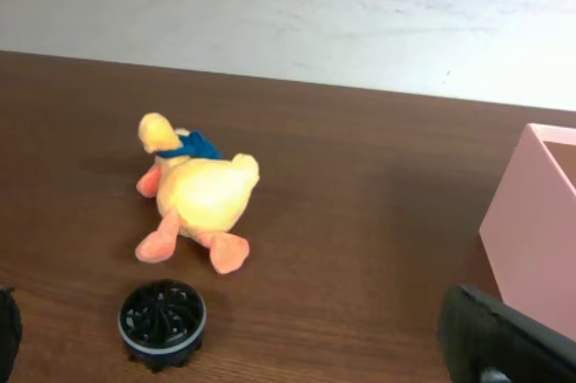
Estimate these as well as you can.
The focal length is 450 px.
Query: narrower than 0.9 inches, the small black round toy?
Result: nope
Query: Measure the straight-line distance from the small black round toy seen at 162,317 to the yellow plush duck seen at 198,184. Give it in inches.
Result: 3.9
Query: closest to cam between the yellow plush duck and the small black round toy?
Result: small black round toy
